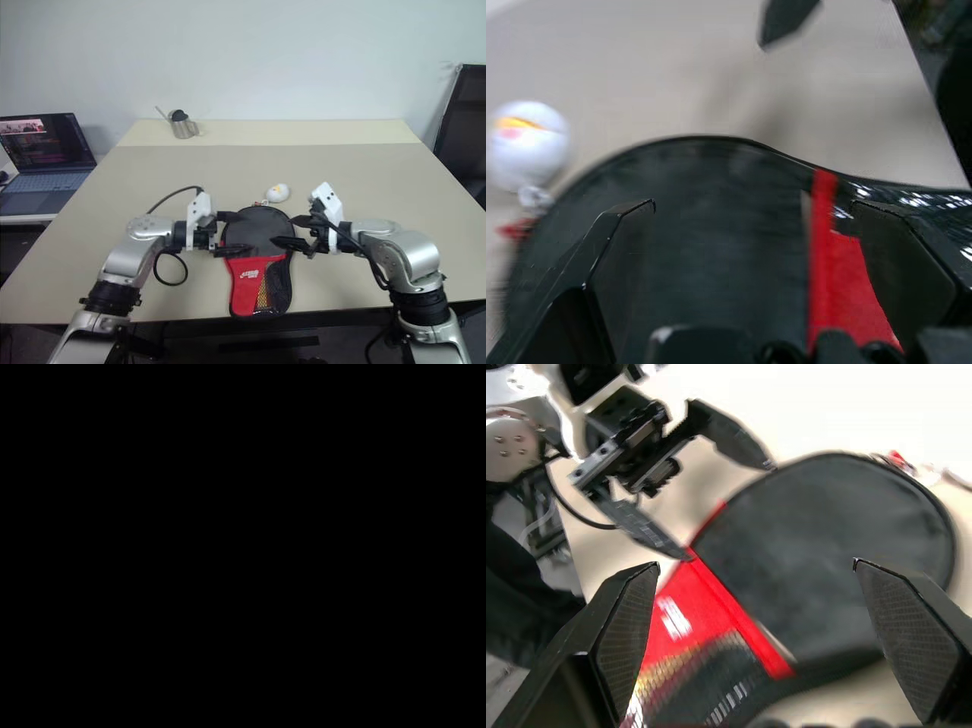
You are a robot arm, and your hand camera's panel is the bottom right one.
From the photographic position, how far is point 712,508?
298 millimetres

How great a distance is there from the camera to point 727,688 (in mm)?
179

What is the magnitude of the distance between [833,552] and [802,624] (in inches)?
2.24

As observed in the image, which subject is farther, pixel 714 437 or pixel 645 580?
pixel 714 437

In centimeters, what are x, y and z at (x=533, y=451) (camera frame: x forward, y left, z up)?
(22.4, 14.6, 7.3)

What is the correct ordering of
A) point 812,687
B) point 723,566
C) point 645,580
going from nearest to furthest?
point 645,580
point 812,687
point 723,566

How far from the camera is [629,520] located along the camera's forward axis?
0.563 ft

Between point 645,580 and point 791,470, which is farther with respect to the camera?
point 791,470

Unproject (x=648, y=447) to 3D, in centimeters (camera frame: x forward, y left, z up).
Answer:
(20.2, 5.2, 6.7)

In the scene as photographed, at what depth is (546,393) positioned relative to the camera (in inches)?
7.31

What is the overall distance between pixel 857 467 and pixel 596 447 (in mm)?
199

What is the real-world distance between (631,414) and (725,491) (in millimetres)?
132

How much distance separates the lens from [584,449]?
204 millimetres

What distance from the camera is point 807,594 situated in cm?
20.3

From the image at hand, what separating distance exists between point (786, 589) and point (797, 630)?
0.102ft

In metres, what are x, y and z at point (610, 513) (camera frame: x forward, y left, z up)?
(0.181, 0.070, 0.020)

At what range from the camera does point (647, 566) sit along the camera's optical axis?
9.5 centimetres

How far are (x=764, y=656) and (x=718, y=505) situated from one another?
16.0 centimetres

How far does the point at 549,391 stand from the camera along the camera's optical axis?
182 mm

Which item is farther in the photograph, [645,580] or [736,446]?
[736,446]

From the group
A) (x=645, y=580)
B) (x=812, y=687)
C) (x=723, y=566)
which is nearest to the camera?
(x=645, y=580)

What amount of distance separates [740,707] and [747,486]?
0.182 m

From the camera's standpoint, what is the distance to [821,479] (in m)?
0.250
